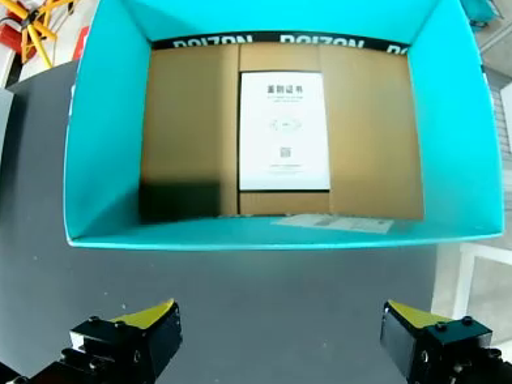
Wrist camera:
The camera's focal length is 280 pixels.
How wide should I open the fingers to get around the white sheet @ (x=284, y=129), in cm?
11.3 centimetres
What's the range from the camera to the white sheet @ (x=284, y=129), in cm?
34.4 centimetres
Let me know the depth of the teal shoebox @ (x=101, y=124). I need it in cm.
23.8 centimetres
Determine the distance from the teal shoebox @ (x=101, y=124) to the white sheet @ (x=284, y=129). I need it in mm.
223 millimetres
